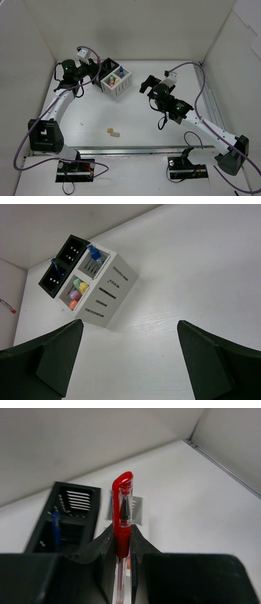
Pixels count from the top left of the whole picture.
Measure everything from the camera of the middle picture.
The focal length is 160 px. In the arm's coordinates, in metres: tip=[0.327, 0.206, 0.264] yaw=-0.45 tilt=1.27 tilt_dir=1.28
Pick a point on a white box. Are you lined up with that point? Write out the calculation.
White box: pixel (110, 298)
Going straight down, the gripper lands at: (182, 347)
Error right in the picture ≈ -0.166 m
Error up in the picture ≈ 0.133 m
Picture right, in the arm's axes = (cos(yaw), sin(yaw)) = (cos(-0.45), sin(-0.45)) = (0.900, -0.435)
Picture up, in the arm's axes = (-sin(yaw), cos(yaw)) = (0.435, 0.900)
Move = error right · picture right + error up · picture up = -0.166 · (0.900, -0.435) + 0.133 · (0.435, 0.900) = (-0.092, 0.192) m
Goal = tip + move = (0.327, 0.206) + (-0.092, 0.192) = (0.235, 0.398) m
Length of the move = √((-0.092)² + 0.192²) = 0.213 m
Lined up (within 0.02 m)? 0.213 ≥ 0.02, so no
